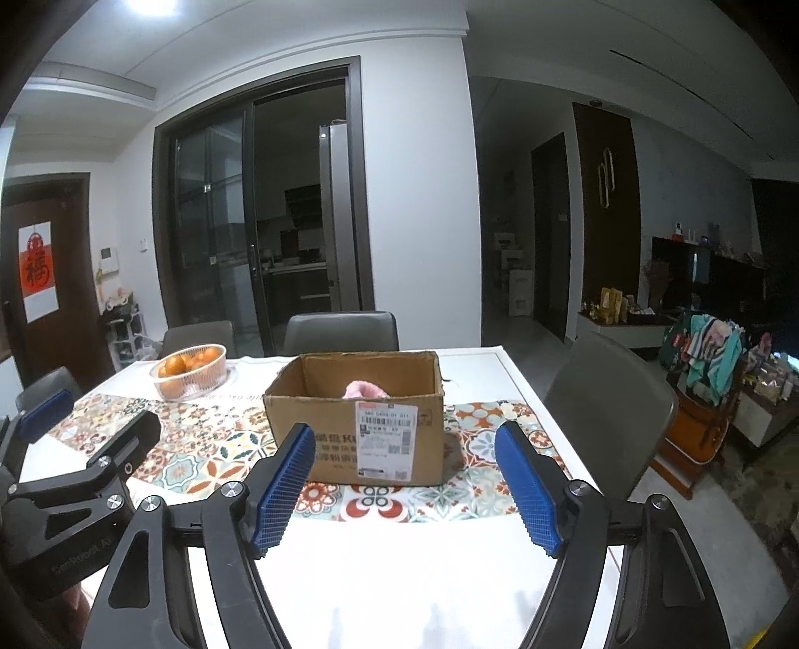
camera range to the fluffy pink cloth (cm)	46
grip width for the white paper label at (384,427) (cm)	7
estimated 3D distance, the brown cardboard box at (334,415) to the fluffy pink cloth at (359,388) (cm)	11
